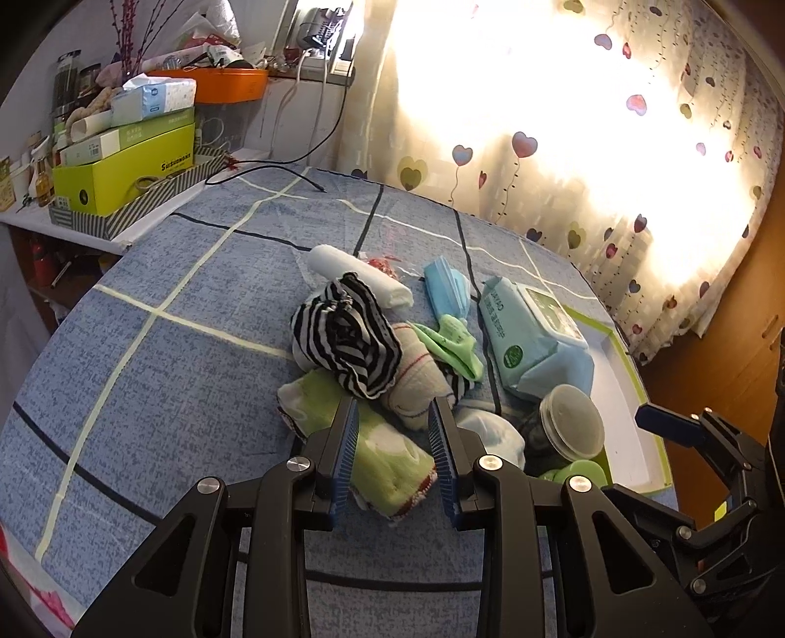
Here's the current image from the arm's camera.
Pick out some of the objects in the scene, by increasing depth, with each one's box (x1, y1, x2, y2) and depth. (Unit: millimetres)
- light green cloth: [277, 369, 437, 520], 162 mm
- clear plastic jar: [521, 384, 604, 476], 195 mm
- black white striped cloth: [291, 272, 402, 399], 198 mm
- black white striped cloth: [434, 358, 475, 404], 228 mm
- light green cloth: [409, 315, 484, 382], 230 mm
- wet wipes package: [480, 277, 594, 399], 257 mm
- white paper roll: [308, 245, 413, 309], 271 mm
- blue face mask: [424, 256, 471, 320], 320 mm

